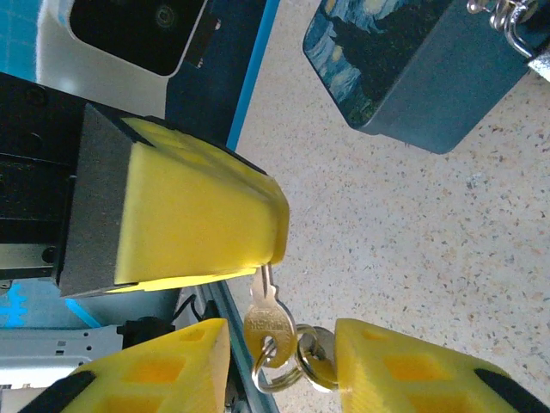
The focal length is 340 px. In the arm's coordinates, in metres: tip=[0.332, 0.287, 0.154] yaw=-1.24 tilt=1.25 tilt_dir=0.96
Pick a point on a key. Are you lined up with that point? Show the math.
Key: at (268, 317)
Spot straight below the gripper: (281, 335)
Error right in the picture: about 0.006 m (measured in the arm's xy plane; from this camera angle, the point appears left of the landing spot)
Error up in the picture: about 0.003 m
Picture right, in the arm's axes = (cos(yaw), sin(yaw)) = (cos(-1.24), sin(-1.24)) = (0.325, -0.946)
Picture up, in the arm's axes = (-sin(yaw), cos(yaw)) = (0.946, 0.325)
Move = error right * picture right + error up * picture up = 0.006 * (0.325, -0.946) + 0.003 * (0.946, 0.325) = (0.005, -0.005) m
New position = tip + move = (0.332, 0.287) + (0.005, -0.005) = (0.337, 0.282) m
Distance to move = sqrt(0.005^2 + (-0.005)^2) = 0.007 m
Lined up (within 0.02 m)? 0.007 < 0.02, so yes
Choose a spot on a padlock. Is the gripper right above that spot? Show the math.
Padlock: at (518, 34)
Spot straight below the gripper: (281, 335)
Error right in the picture: about 0.046 m
Error up in the picture: about 0.131 m
Picture right, in the arm's axes = (cos(yaw), sin(yaw)) = (cos(-1.24), sin(-1.24)) = (0.325, -0.946)
Picture up, in the arm's axes = (-sin(yaw), cos(yaw)) = (0.946, 0.325)
Move = error right * picture right + error up * picture up = 0.046 * (0.325, -0.946) + 0.131 * (0.946, 0.325) = (0.139, -0.001) m
New position = tip + move = (0.332, 0.287) + (0.139, -0.001) = (0.471, 0.286) m
Distance to move = sqrt(0.139^2 + (-0.001)^2) = 0.139 m
Lined up (within 0.02 m)? 0.139 >= 0.02, so no
